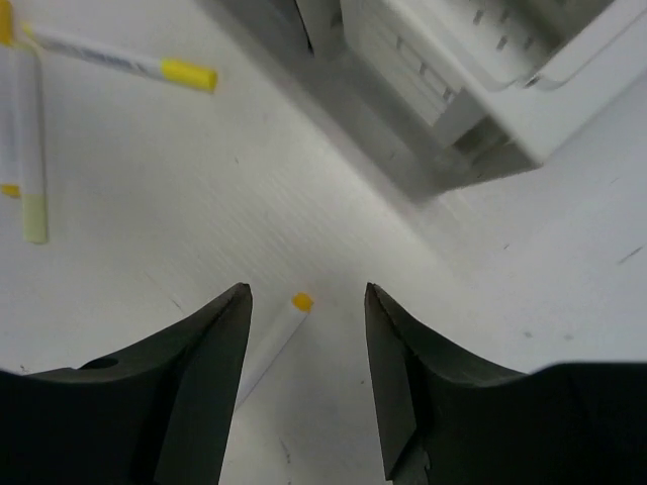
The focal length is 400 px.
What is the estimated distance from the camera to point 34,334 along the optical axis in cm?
26.3

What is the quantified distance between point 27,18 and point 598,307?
384 millimetres

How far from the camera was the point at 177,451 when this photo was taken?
77 millimetres

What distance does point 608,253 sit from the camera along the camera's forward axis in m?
0.216

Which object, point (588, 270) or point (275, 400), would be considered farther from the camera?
point (275, 400)

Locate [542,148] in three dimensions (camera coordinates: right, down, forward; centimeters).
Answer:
(5.4, -2.5, 9.7)

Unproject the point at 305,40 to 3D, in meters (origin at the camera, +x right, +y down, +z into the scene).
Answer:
(-0.010, -0.120, 0.227)

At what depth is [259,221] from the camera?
238 mm

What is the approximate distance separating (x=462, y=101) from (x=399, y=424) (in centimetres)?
10.2

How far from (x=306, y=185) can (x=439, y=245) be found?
0.084m

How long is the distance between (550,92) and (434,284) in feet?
0.478

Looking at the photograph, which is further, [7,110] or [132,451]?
[7,110]

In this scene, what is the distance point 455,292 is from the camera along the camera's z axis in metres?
0.227

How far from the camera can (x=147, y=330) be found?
9.94 inches

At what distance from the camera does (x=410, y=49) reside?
0.132 m

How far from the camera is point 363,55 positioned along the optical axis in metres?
0.193

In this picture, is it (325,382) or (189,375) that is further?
(325,382)

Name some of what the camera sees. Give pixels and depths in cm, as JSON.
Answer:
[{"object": "lone pen", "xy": [277, 332], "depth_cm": 24.2}]
